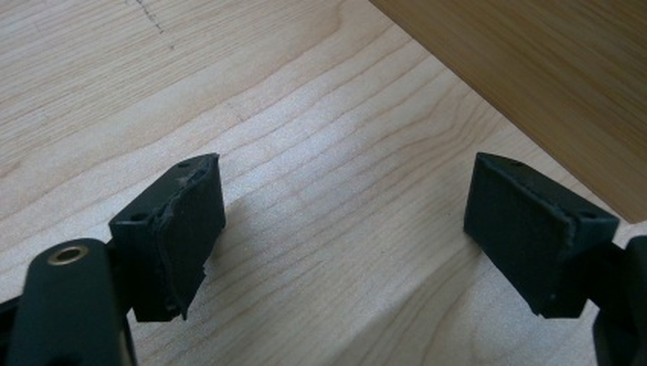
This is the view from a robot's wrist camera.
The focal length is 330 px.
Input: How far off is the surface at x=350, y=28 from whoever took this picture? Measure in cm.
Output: The depth is 13.7 cm.
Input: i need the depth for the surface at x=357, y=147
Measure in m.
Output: It's about 0.113 m away.
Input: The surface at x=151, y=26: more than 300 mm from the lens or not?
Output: no
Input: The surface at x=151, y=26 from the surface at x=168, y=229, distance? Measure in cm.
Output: Around 11.1 cm.
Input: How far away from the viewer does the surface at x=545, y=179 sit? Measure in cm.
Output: Looks like 7.4 cm.
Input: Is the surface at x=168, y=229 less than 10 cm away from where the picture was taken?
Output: yes
